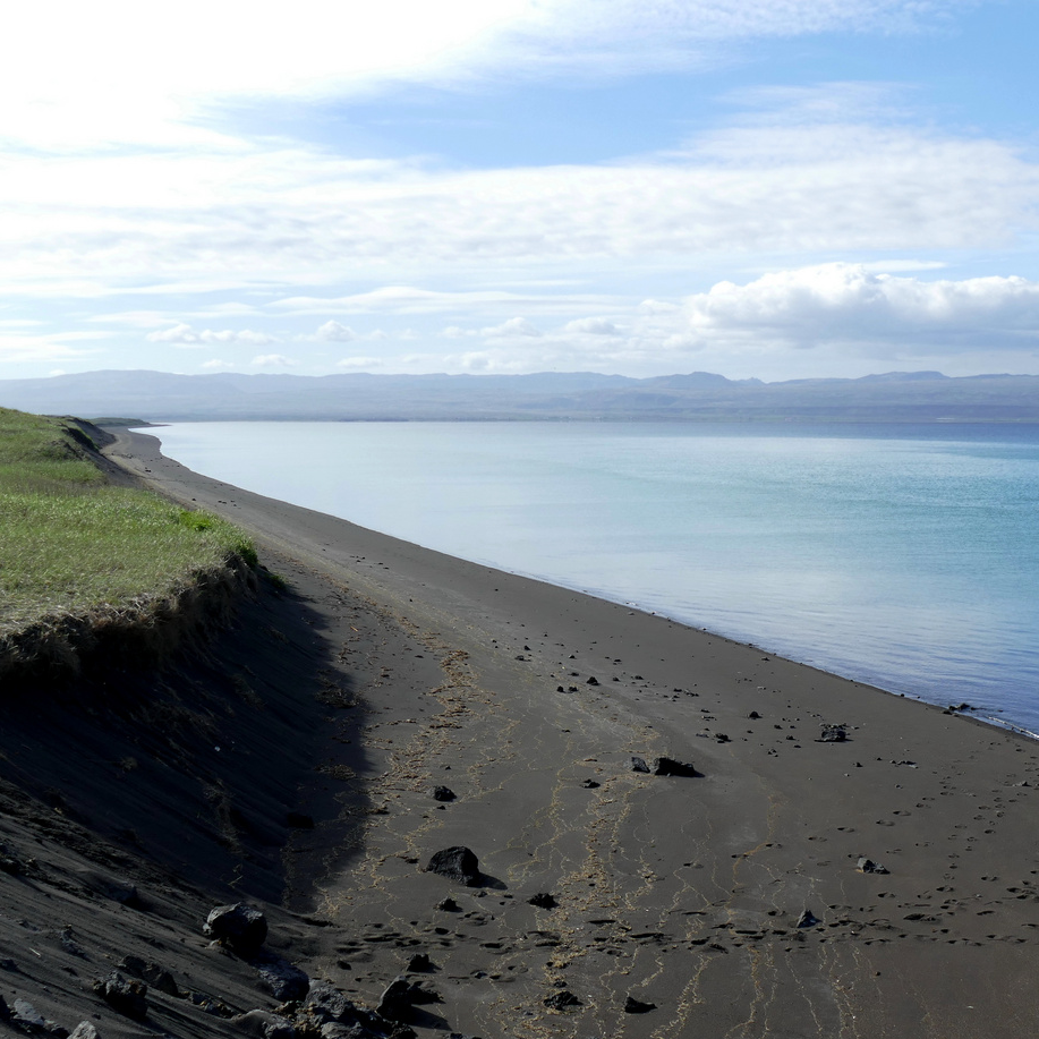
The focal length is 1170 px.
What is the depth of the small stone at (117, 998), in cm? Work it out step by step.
Edge pixels: (92, 985), (147, 1006)
Actual size ≈ 30.1 cm
Size in pixels = √((147 - 92)² + (1006 - 985)²) = 59 px
Distance from the camera = focal length · actual size / size in pixels = 1170 · 30.1 / 59 = 596.9 cm
